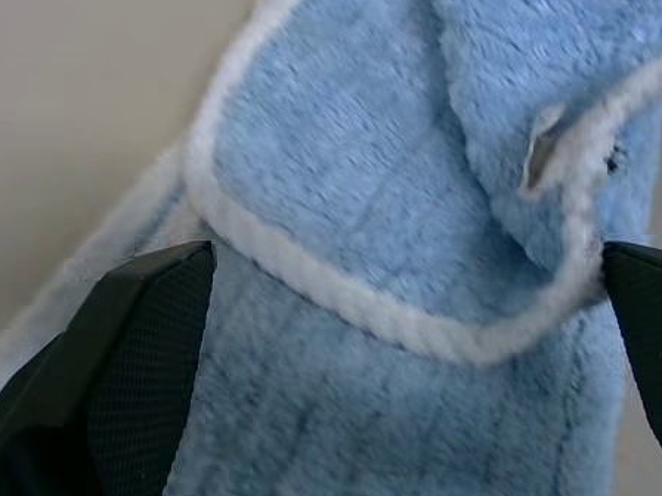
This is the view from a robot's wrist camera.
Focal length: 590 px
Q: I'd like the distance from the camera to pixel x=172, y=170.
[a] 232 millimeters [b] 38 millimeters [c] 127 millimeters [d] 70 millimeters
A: [c]
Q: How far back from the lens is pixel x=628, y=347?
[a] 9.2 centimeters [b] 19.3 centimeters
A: [a]
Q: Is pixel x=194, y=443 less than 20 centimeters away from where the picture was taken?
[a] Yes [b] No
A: [a]
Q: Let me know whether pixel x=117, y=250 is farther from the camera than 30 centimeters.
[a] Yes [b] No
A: [b]
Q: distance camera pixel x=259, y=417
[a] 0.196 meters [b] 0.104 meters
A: [b]
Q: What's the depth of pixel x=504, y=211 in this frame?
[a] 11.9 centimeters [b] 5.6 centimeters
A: [a]
